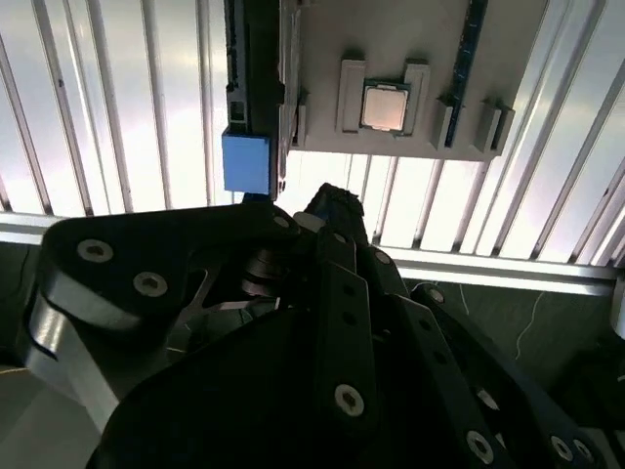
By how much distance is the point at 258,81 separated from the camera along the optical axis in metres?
0.156

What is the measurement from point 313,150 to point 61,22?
0.212m

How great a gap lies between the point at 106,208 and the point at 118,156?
0.058 metres

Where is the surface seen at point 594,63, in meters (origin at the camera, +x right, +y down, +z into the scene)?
(0.215, -0.129, 0.290)

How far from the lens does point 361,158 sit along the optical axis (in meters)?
0.336

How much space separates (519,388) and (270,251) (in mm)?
70

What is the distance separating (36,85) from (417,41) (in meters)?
0.302

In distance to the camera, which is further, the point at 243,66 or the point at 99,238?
the point at 243,66

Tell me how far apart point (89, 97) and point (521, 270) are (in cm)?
43.4

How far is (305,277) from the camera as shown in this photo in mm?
104

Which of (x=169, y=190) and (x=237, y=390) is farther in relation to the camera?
(x=169, y=190)

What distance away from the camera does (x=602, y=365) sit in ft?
5.199

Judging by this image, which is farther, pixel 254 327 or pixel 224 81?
pixel 224 81

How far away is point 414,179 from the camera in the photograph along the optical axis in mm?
345

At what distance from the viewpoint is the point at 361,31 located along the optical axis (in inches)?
10.81

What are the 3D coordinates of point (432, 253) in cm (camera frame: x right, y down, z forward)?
(12.0, 2.1, 38.5)

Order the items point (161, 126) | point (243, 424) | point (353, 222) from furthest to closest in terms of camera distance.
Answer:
point (161, 126) → point (353, 222) → point (243, 424)

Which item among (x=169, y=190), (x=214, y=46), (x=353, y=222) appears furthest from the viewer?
(x=169, y=190)

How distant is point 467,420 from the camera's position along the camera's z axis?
7.0cm

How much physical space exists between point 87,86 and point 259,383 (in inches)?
13.04

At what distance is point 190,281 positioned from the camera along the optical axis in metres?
0.094

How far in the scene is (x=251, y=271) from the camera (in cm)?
10.8

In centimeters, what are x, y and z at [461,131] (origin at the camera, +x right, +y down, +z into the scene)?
(12.1, -8.2, 31.1)
